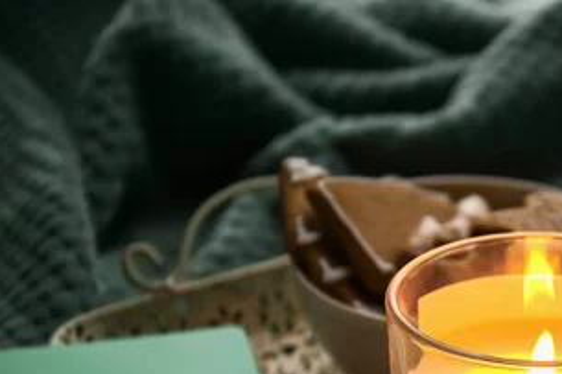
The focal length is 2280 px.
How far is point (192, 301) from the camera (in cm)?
78.3
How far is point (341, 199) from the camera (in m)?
0.727
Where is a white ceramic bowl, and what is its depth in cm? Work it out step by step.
Pixel: (371, 323)
Endpoints: (330, 354), (494, 177)
Apparent size = sqrt((494 - 330)**2 + (354 - 177)**2) = 241 px
True size ~ 7.6 cm
Depth = focal length * true size / apparent size = 2280 * 7.6 / 241 = 71.9 cm
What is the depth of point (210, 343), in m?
0.727
